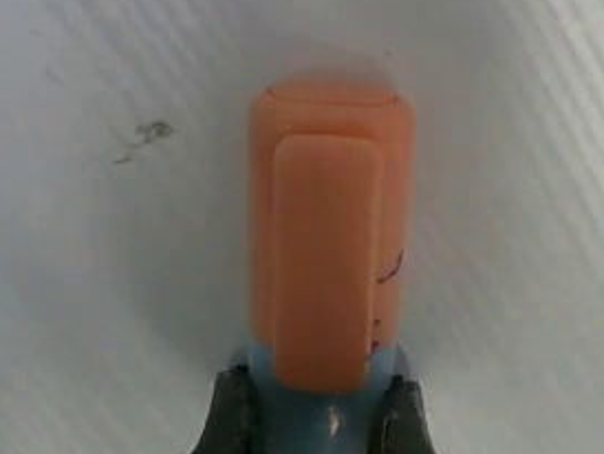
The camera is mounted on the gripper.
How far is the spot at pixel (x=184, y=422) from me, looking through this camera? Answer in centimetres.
Depth: 15.5 cm.
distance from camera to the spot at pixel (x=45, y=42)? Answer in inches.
It's 5.2 in away.
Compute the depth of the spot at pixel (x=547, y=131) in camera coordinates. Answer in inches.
About 5.1 in from the camera.
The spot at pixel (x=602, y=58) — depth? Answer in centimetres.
Its depth is about 12.4 cm.
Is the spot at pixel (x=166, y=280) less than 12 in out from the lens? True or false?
True
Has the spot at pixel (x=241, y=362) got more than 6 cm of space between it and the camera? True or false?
True
